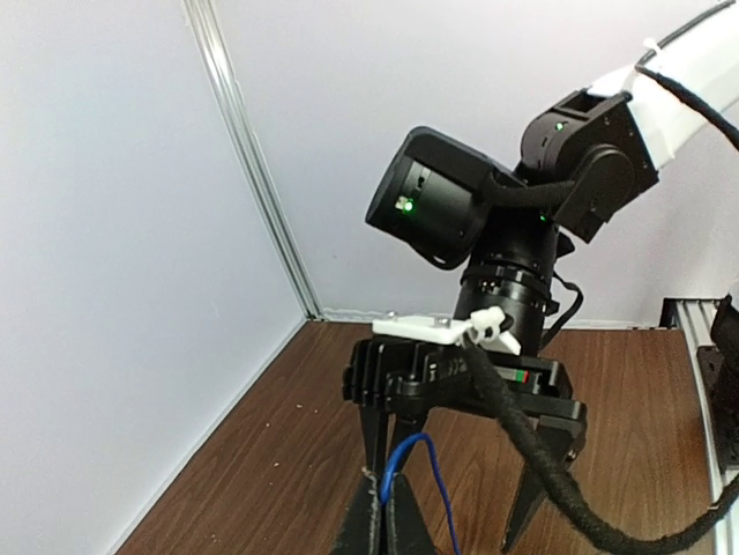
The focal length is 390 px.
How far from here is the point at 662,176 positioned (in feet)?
1.42

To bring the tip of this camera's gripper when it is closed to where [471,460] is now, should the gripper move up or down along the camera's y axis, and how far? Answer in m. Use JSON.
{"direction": "down", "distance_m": 0.150}

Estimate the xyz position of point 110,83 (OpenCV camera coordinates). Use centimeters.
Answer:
(-40.6, -31.0, 43.4)

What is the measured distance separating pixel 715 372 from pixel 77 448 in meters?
0.87

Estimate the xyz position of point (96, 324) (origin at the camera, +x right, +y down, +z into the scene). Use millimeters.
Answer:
(-397, 49, 446)

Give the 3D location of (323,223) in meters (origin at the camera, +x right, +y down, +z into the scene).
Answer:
(-0.104, -0.123, 0.721)

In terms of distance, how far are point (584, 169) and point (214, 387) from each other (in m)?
0.65

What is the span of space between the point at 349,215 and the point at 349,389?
57.1 cm

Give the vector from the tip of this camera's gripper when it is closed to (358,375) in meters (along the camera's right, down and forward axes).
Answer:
(-0.009, -0.022, 0.045)

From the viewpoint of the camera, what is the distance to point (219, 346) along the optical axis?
648 millimetres

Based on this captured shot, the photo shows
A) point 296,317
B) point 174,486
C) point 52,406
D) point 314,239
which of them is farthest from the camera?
point 296,317

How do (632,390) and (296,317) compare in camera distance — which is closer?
(632,390)

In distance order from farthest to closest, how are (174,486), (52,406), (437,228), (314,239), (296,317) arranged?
1. (296,317)
2. (314,239)
3. (174,486)
4. (52,406)
5. (437,228)

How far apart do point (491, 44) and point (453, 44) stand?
5.3cm

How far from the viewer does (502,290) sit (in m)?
0.21

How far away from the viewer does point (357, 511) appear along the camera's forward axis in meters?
0.07

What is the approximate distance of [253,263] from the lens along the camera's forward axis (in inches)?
28.46

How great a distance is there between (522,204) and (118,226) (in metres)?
0.54

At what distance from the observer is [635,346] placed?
0.48m

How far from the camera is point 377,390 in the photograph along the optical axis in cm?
13.1

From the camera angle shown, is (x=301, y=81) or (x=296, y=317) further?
(x=296, y=317)

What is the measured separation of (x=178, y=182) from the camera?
56.6 cm

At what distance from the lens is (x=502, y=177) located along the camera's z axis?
0.662 ft

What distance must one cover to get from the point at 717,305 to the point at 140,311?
91.7cm

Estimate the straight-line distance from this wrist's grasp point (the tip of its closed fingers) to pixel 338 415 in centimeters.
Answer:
47.7

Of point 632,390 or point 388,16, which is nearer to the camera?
point 632,390

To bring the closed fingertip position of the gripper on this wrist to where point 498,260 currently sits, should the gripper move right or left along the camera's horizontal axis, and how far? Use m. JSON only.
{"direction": "right", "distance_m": 0.068}
